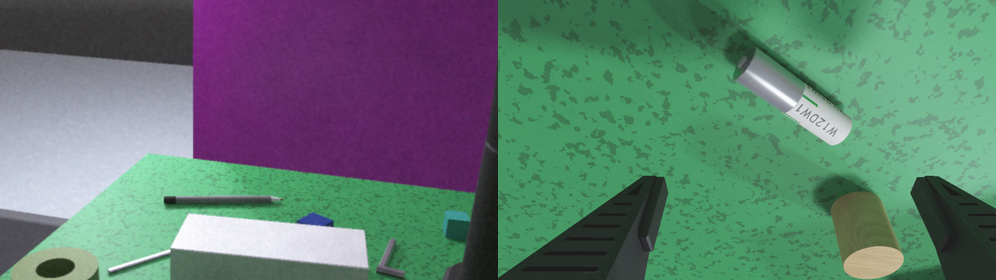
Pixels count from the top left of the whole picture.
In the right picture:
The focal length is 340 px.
aligned with the cylinder within 48 mm? Yes or no? Answer: no
How far sideways must you move the gripper to be aligned with the battery? Answer: 3 mm to the right
Going 70 mm along the direction the fingers point: short of the battery still? Yes or no? Answer: no
After a 10 mm push forward along its pointing axis, is the end effector still shy of the cylinder? Yes or no? Answer: yes
